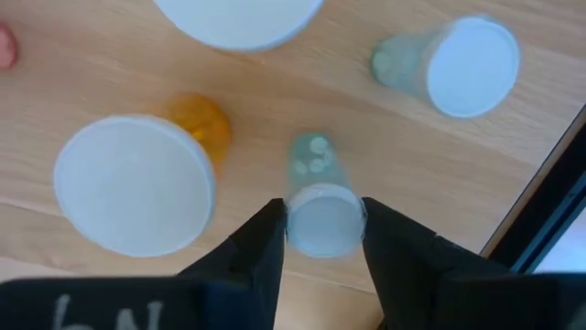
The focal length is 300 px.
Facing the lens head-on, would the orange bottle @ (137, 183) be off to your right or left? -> right
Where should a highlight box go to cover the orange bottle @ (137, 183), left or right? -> left
